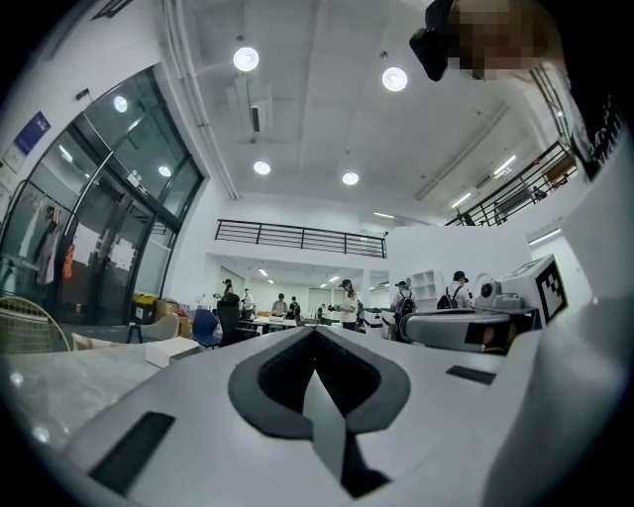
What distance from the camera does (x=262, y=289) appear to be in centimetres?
748.1

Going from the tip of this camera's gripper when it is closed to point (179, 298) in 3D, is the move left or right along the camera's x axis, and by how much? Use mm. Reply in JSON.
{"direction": "left", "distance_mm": 3460}

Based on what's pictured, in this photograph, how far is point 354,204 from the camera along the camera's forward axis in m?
5.744

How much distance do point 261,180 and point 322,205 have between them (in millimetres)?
2691

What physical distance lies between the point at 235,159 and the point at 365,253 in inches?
230.68

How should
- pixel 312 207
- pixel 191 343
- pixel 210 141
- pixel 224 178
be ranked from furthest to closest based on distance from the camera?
pixel 312 207 → pixel 224 178 → pixel 210 141 → pixel 191 343

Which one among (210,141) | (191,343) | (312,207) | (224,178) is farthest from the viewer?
(312,207)

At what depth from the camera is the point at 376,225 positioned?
258.59 inches

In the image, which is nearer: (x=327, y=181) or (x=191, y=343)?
(x=191, y=343)

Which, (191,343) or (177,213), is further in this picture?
(177,213)

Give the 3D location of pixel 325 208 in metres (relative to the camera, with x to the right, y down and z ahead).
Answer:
(0.476, -1.801, 5.720)

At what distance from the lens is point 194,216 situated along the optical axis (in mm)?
3468

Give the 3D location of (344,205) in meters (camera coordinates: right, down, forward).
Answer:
(1.249, -1.970, 5.806)

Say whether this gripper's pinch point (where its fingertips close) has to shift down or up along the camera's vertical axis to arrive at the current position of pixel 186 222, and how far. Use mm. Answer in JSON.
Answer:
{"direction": "up", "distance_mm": 919}

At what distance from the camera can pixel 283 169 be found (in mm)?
5066

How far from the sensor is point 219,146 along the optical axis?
3833 mm

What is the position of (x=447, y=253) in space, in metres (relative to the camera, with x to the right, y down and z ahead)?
(3.043, -0.025, 2.732)

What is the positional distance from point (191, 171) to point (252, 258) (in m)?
3.257

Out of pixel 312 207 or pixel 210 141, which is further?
pixel 312 207

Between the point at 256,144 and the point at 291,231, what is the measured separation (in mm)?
3180

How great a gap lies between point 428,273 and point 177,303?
19.254ft

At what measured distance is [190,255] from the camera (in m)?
3.481

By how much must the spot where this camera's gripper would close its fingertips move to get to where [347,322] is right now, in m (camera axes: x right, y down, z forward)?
(0.717, 1.409, 2.882)

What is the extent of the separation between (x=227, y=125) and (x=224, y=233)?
11.412 feet

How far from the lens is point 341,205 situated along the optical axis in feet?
19.052

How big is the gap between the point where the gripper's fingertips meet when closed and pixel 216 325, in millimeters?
2615

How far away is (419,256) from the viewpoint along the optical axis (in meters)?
3.374
